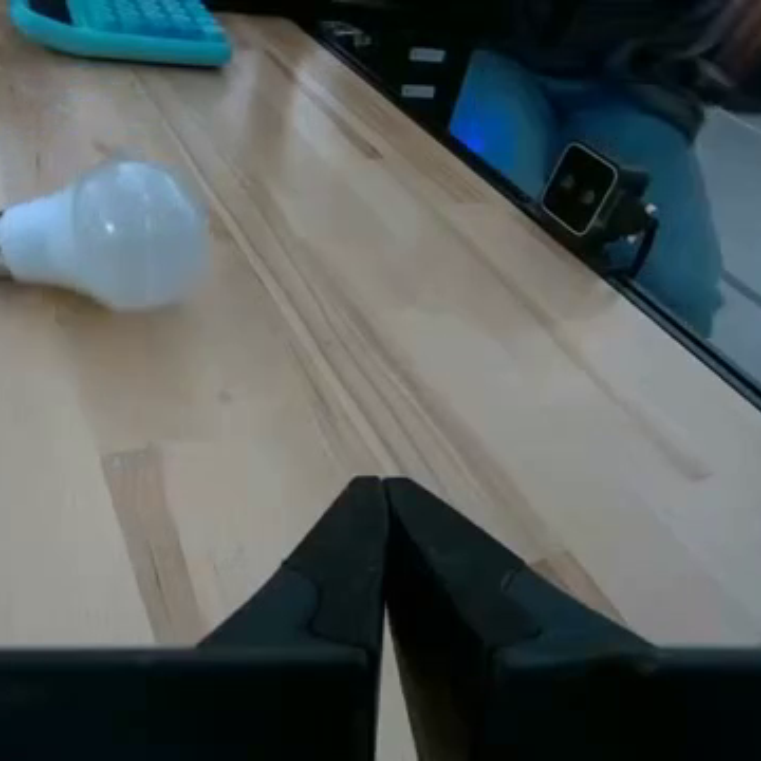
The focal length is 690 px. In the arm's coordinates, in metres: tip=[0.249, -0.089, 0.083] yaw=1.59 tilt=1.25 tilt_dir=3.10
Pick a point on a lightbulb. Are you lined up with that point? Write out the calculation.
Lightbulb: at (106, 239)
Spot straight below the gripper: (291, 755)
Gap right in the picture ≈ -0.081 m
Gap up in the picture ≈ 0.154 m
Picture right, in the arm's axes = (cos(yaw), sin(yaw)) = (cos(1.59), sin(1.59)) = (-0.019, 1.000)
Picture up, in the arm's axes = (-sin(yaw), cos(yaw)) = (-1.000, -0.019)
Move = gap right × picture right + gap up × picture up = -0.081 × (-0.019, 1.000) + 0.154 × (-1.000, -0.019) = (-0.152, -0.084) m
Goal = tip + move = (0.249, -0.089) + (-0.152, -0.084) = (0.097, -0.173) m
Distance to move = √((-0.152)² + (-0.084)²) = 0.174 m
Lined up (within 0.02 m)? 0.174 ≥ 0.02, so no
